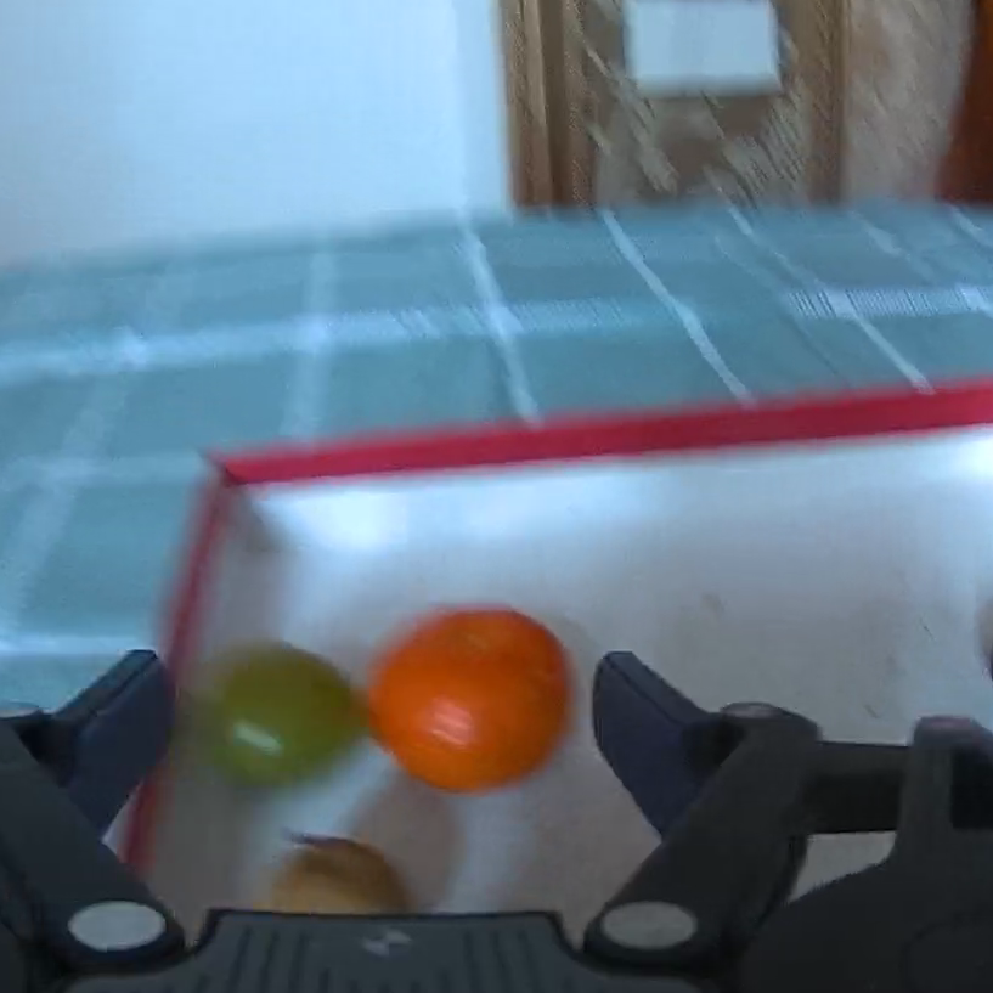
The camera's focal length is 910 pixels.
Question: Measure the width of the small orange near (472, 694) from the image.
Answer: 4 centimeters.

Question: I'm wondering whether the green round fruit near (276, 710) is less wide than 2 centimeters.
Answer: Nope.

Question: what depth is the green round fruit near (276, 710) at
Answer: 19 centimeters.

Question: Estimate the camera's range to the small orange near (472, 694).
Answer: 18 centimeters.

